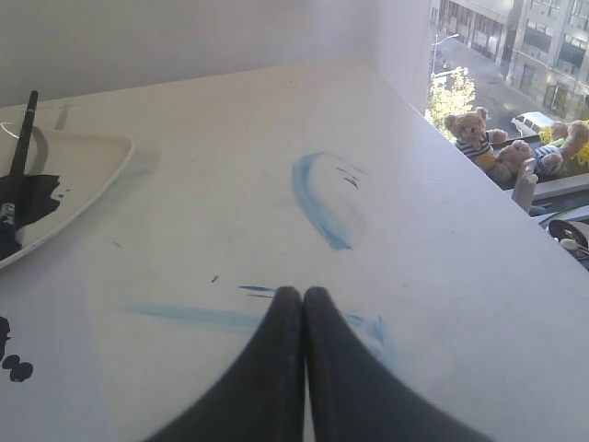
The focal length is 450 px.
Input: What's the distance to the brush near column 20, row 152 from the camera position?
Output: 51.1cm.
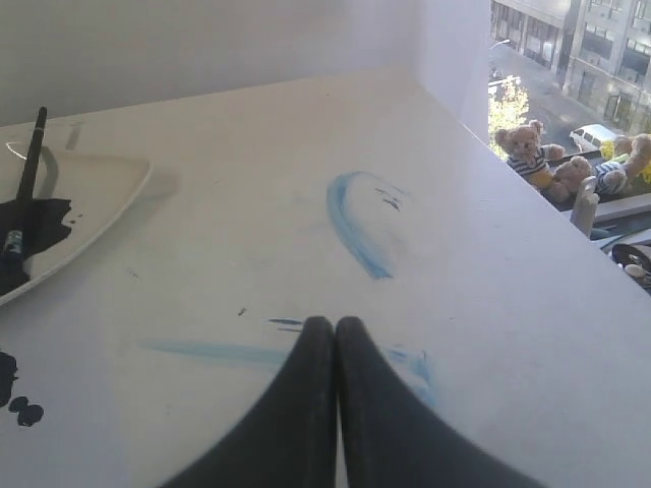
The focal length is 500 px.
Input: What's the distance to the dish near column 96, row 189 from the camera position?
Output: 49.0cm.
